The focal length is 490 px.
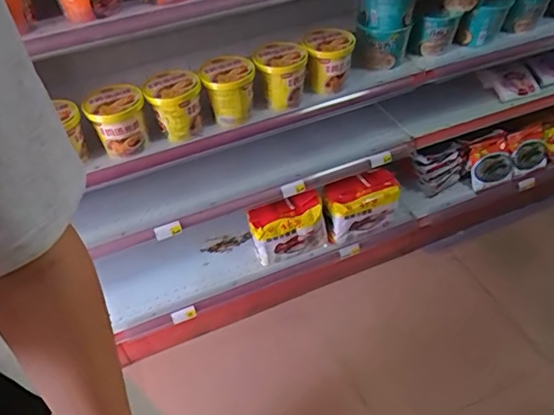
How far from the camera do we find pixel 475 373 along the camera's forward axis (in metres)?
1.326

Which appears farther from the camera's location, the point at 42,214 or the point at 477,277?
the point at 477,277

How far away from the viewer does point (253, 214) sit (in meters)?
1.249

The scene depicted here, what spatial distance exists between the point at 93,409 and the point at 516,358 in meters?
1.229

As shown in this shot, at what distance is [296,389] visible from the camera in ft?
4.585

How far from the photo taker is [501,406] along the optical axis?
1275 mm

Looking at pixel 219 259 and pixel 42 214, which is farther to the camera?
pixel 219 259

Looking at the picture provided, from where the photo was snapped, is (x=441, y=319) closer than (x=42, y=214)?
No

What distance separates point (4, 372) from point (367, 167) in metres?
0.995

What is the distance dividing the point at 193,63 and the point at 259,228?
1.453 feet

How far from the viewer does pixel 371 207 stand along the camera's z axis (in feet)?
4.165

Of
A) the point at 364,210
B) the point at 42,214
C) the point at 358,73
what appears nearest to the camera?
the point at 42,214

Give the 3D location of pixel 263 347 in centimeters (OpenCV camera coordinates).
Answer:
(-4.1, 43.0, 149.4)

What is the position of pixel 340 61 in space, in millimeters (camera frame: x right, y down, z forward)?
(136, -312, 1040)

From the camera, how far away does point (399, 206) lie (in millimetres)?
1371

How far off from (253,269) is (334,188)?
0.306 meters

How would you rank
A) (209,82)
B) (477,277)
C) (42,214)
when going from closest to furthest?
(42,214) < (209,82) < (477,277)

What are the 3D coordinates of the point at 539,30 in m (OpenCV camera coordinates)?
(0.690, -0.466, 1.278)

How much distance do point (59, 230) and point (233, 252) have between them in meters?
1.035

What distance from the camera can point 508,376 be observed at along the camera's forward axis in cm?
128.2

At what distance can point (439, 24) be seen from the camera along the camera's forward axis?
1.090 m

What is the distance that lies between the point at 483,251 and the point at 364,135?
49.8 centimetres

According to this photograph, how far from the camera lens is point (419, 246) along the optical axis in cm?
145.0
